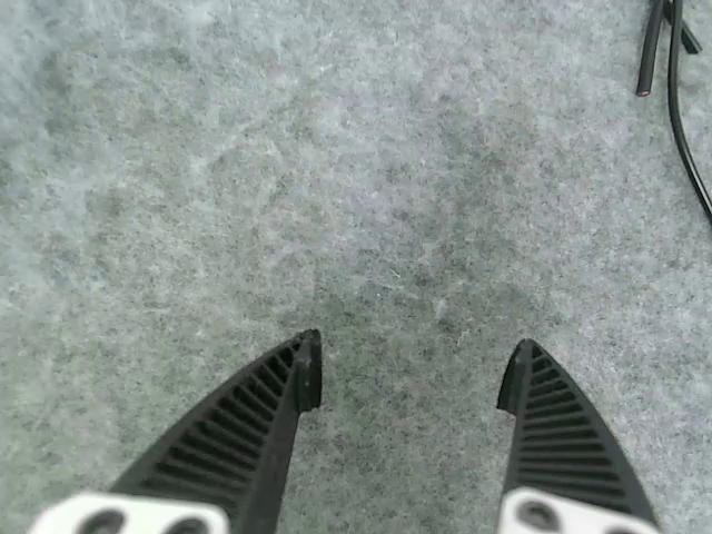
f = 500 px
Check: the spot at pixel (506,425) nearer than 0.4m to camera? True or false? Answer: true
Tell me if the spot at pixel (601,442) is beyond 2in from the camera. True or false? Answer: true
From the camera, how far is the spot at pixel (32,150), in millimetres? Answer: 147
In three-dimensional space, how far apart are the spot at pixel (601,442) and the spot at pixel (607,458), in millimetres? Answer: 4
